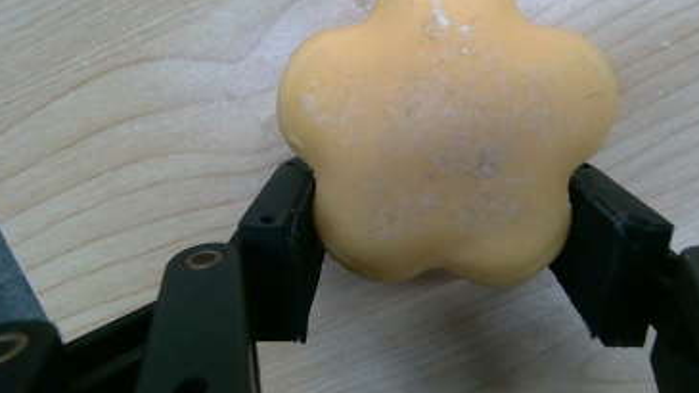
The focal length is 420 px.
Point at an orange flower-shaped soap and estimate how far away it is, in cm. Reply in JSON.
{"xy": [449, 102], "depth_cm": 7.3}
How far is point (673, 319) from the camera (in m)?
0.067
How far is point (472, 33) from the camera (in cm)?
7.3
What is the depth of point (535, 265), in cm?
8.0
